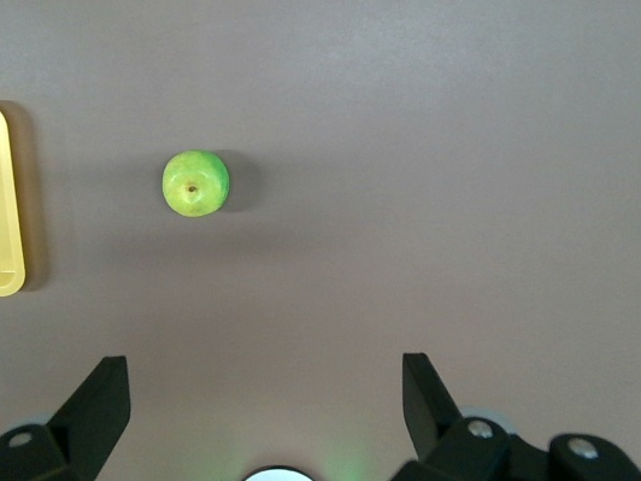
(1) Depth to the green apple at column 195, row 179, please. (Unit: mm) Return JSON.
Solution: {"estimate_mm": 548}
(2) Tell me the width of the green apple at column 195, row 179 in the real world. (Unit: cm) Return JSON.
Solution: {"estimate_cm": 7.6}
